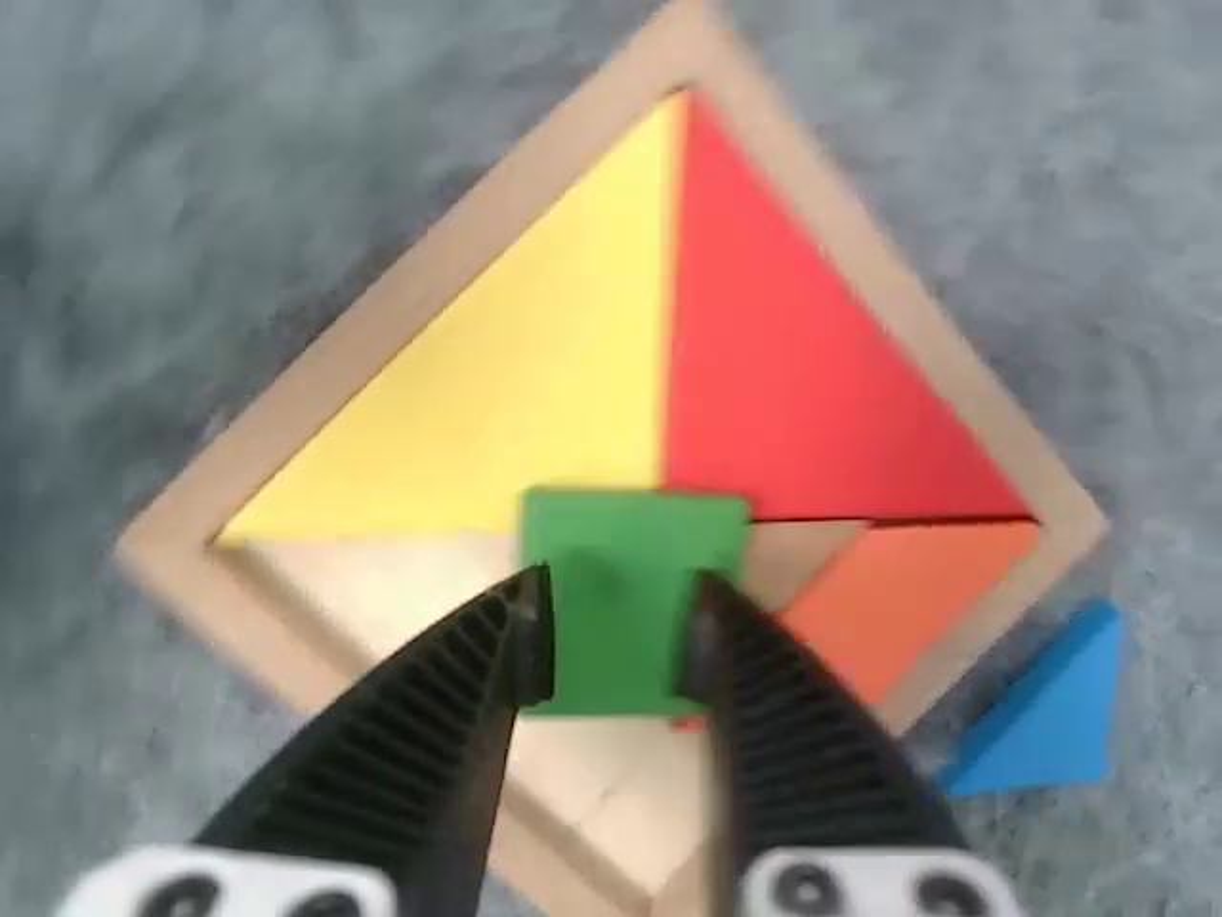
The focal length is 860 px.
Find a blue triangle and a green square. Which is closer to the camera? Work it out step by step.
Blue triangle: at (1051, 707), depth ≈ 16.3 cm
Green square: at (631, 547), depth ≈ 13.3 cm
Comparison: 13.3 < 16.3
Closer to the camera: green square
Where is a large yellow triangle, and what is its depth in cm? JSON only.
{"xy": [514, 400], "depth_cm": 13.7}
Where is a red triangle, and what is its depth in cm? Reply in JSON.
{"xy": [802, 381], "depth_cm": 14.3}
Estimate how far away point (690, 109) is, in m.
0.134
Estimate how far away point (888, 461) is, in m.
0.148
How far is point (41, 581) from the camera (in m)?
0.137
